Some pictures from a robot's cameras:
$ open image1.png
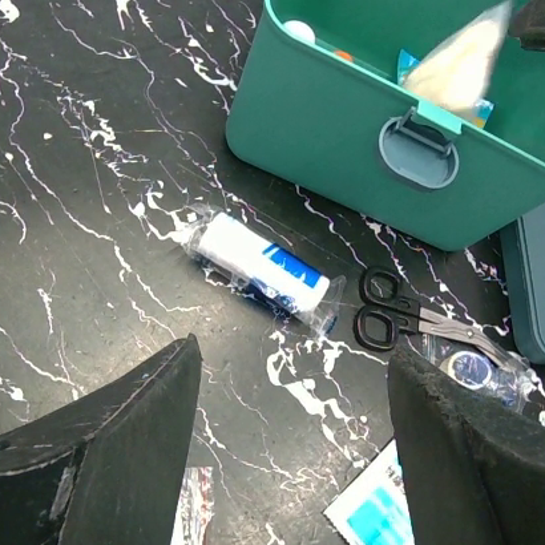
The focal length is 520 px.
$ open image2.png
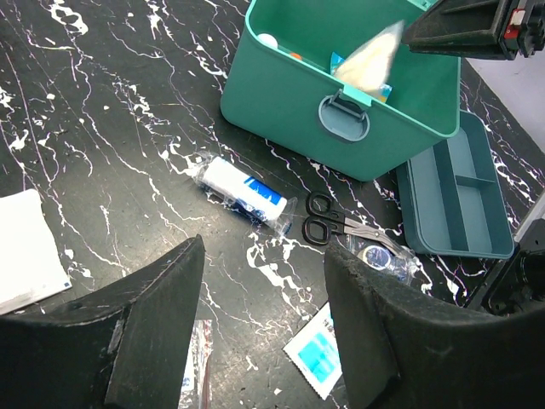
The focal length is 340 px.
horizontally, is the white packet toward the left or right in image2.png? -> Right.
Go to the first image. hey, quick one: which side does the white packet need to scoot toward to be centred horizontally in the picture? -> Left.
